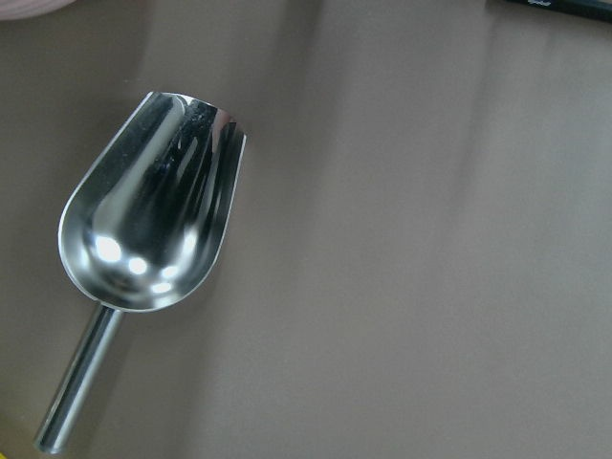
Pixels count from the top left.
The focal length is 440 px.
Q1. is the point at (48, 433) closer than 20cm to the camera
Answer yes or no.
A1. No.

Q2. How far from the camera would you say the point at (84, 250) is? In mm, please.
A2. I'd say 277mm.

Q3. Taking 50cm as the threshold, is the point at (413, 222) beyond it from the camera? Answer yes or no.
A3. No.

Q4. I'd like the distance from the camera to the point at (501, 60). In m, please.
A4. It's 0.318m away.

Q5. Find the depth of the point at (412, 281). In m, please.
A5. Somewhere near 0.324m.

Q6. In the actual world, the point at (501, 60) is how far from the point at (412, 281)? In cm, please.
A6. Best guess: 17.2cm.

